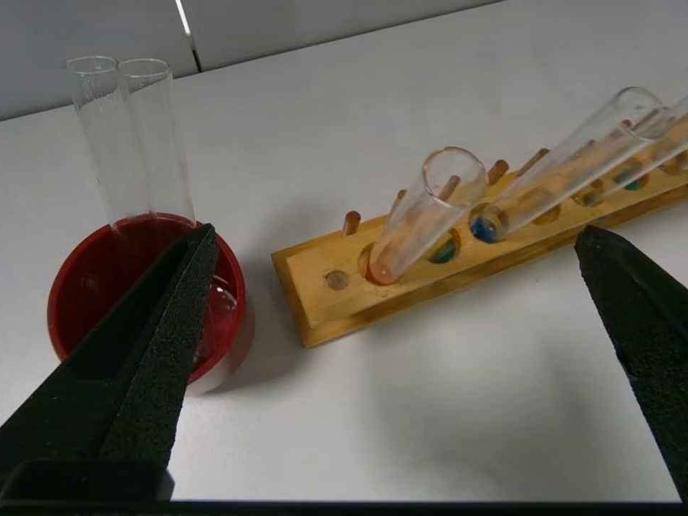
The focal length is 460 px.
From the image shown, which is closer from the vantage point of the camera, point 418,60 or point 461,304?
point 461,304

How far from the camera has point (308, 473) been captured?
269 mm

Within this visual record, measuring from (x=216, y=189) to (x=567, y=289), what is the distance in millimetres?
253

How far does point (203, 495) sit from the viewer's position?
10.31 inches

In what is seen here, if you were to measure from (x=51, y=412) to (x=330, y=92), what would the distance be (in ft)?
1.044

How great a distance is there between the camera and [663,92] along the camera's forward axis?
374mm

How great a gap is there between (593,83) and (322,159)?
0.236 m

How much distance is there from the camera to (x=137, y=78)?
0.320 meters

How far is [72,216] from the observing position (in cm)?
30.8

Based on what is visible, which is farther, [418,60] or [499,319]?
[418,60]

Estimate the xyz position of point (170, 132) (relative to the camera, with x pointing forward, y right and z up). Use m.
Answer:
(0.327, -0.121, 0.088)

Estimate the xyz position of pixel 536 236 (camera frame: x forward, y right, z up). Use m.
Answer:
(0.232, 0.098, 0.011)

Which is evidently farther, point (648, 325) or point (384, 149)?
point (384, 149)

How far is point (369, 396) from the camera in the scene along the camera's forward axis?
0.933 feet

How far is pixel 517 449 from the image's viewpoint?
0.281 meters

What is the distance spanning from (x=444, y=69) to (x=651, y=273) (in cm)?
31.1

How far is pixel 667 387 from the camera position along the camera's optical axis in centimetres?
8.4
